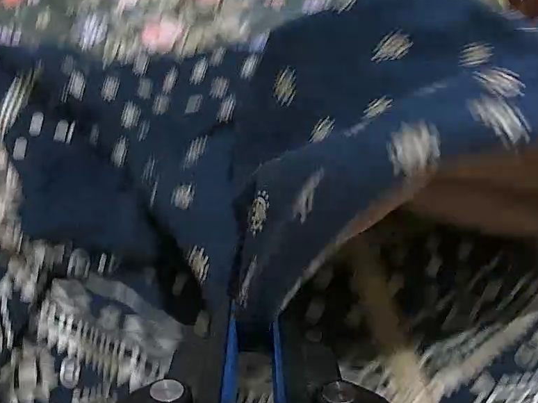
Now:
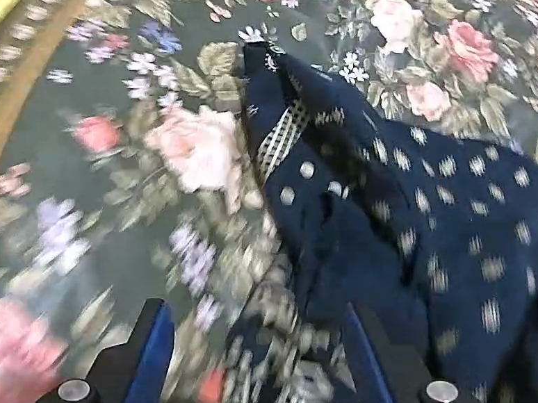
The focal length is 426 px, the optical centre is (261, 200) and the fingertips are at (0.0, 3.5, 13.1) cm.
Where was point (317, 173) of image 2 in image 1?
[46, 123]
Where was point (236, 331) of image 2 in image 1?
out of view
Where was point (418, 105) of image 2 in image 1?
[154, 43]
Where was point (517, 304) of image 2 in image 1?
[216, 181]
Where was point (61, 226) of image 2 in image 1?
out of view
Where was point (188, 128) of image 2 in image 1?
out of view
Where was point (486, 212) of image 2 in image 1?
[197, 111]
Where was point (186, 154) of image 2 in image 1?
out of view
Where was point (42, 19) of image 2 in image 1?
out of view
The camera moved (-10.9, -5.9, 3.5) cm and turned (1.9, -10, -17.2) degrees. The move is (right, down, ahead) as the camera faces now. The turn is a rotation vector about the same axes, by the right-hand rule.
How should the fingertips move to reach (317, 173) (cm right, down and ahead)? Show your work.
In image 1: (46, 123)
Lens distortion: too large to triangulate
Depth ~ 23.4 cm
Right of the camera = (x - centre x) * depth / focal length = (317 - 261) * 23.4 / 426 = 3.1 cm
Down from the camera = (y - centre y) * depth / focal length = (173 - 200) * 23.4 / 426 = -1.5 cm
From the fingertips = (right, down, depth) - fingertips = (3.1, -1.5, 23.4) - (0.0, 3.5, 13.1) = (3.1, -5.0, 10.3) cm
If I closed now, would that point be between the fingertips? no
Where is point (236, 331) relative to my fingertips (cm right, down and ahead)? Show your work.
In image 1: out of view, so can't triangulate
Depth ~ 18.3 cm
Right of the camera ~ -1.1 cm
Down from the camera ~ 5.8 cm
From the fingertips = (right, down, depth) - fingertips = (-1.1, 5.8, 18.3) - (0.0, 3.5, 13.1) = (-1.1, 2.3, 5.2) cm
If I closed now, would that point be between the fingertips? no
